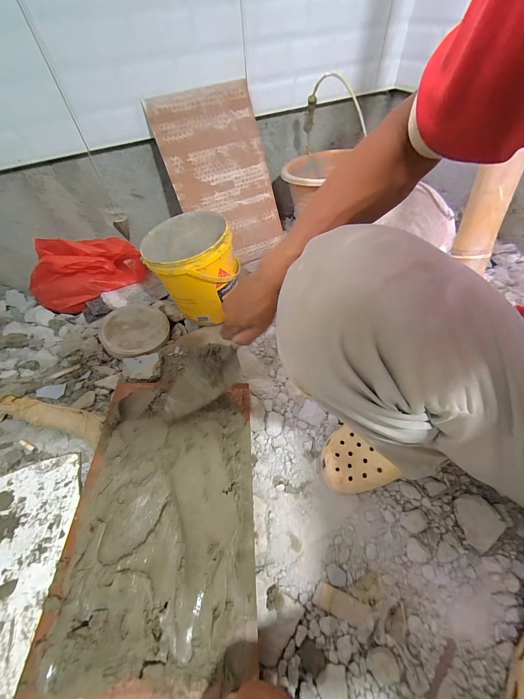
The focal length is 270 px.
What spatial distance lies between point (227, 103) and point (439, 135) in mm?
656

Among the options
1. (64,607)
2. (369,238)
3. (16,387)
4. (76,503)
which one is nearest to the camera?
(369,238)

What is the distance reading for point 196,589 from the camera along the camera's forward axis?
1.109ft

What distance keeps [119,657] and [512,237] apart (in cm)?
113.2

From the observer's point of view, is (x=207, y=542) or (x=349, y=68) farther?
(x=349, y=68)

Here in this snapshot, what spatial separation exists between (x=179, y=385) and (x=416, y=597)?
471 mm

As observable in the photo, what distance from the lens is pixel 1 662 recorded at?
0.989 ft

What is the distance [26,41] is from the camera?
48.8 cm

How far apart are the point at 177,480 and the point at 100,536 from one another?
0.364 feet

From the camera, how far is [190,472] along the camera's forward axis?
1.411 ft

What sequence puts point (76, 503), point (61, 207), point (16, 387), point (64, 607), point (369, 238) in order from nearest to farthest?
point (369, 238)
point (64, 607)
point (76, 503)
point (16, 387)
point (61, 207)

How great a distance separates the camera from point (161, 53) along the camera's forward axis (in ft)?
2.019

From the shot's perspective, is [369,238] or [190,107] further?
[190,107]

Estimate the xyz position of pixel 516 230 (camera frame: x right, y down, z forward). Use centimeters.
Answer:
(67.1, -31.4, 72.3)

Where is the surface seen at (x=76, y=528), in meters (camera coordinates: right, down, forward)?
(-0.254, 0.245, 0.376)

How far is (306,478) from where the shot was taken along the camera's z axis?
47.1 centimetres

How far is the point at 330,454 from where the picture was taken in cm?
45.8

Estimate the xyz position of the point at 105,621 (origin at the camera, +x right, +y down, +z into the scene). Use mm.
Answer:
(-174, 303, 305)

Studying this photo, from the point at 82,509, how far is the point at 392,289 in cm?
48.3

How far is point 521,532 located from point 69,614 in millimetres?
610

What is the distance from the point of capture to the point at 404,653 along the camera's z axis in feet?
1.174

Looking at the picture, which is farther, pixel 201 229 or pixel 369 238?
pixel 201 229

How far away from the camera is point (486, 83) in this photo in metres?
0.178
